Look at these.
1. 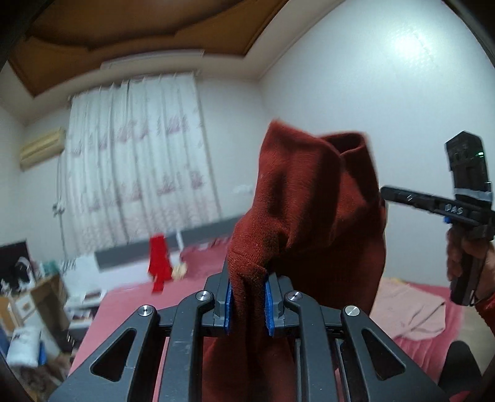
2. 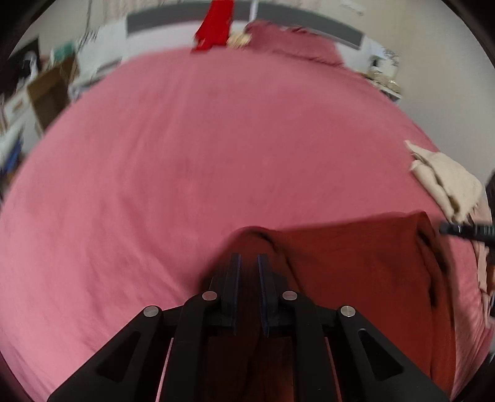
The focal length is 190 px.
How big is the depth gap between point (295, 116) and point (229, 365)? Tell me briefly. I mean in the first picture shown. 5.9ft, approximately.
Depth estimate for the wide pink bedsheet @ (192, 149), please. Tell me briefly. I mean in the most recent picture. The depth is 0.9ft.
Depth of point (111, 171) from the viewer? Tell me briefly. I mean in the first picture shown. Roughly 4.6ft.
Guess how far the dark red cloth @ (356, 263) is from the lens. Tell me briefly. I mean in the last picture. It's 0.6ft away.
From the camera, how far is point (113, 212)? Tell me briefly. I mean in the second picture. Roughly 0.7ft.
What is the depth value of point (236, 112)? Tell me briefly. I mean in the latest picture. I'd estimate 1.1ft.
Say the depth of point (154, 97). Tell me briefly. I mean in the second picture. Estimated at 1.3ft.
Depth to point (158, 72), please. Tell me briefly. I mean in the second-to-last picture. That's 5.0ft.
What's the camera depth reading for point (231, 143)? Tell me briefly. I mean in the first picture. About 6.6ft.
